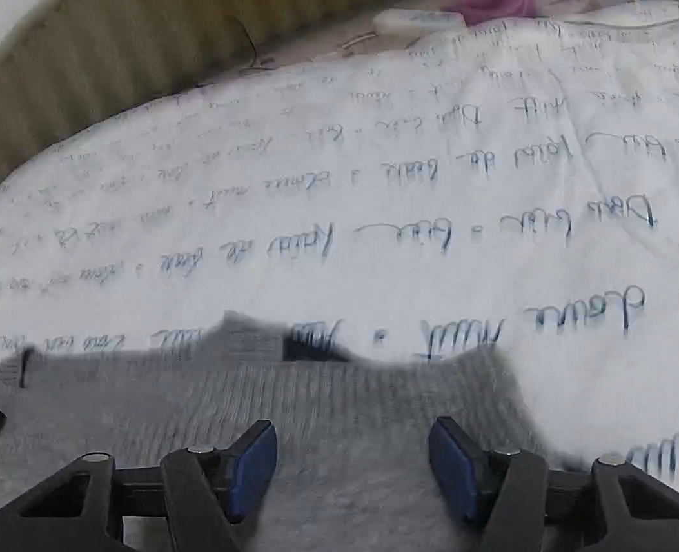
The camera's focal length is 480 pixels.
The range offset of point <412, 113> beyond point <668, 346> is 22.4cm.
The range offset of point <409, 166> beyond point <552, 282> is 11.2cm.
The range offset of point <86, 68> beyond point <558, 408> is 68.4cm.
The photo places point <619, 525> at a depth of 5.8cm.
The actual distance between point <412, 113> and point <558, 408> is close to 28.5cm.
